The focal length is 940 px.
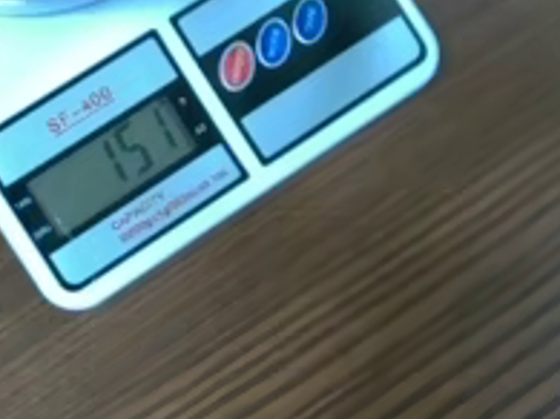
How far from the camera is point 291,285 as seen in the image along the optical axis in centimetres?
31.3

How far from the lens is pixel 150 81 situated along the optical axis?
0.943 ft

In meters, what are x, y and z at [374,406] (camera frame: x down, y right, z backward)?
(0.063, 0.028, -0.315)

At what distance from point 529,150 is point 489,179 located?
0.059ft

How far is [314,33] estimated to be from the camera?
0.997 feet

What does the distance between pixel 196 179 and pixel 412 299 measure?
84 mm

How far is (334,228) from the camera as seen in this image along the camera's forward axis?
31.9 cm

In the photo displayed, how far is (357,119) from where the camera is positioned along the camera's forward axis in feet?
1.010

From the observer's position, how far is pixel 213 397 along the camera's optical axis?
0.303 m

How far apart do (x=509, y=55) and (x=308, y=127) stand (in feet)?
0.277

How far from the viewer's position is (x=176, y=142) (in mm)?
290

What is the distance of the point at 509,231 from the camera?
0.334 metres

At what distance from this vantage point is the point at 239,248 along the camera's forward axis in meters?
0.310

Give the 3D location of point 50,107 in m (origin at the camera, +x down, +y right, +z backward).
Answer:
(-0.031, -0.070, -0.278)

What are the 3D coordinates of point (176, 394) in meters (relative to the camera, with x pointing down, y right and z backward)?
(0.059, -0.034, -0.300)

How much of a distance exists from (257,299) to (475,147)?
92 millimetres
